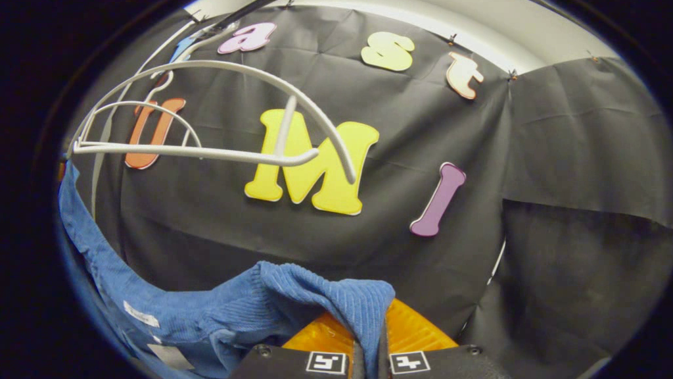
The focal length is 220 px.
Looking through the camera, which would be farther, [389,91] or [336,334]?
[389,91]

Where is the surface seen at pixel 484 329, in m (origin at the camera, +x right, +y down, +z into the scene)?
(0.612, 0.675, 0.537)

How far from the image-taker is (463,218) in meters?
0.648

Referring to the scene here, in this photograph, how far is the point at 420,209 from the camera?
63.1 centimetres

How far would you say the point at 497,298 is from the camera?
1.887 feet

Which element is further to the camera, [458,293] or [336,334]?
[458,293]

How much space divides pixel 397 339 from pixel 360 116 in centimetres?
62.9

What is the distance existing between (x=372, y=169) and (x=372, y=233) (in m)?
0.218

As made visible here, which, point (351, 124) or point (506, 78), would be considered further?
point (506, 78)

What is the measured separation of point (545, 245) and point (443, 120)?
61.8cm

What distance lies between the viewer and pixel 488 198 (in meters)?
0.659

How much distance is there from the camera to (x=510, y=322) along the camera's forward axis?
440 millimetres

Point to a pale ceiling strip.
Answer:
(407, 3)

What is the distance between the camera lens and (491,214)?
0.661m

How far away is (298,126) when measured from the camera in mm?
584

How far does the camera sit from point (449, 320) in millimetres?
654

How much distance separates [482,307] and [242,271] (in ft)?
3.229

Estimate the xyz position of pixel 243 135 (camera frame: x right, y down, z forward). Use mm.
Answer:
(-275, -181, 558)
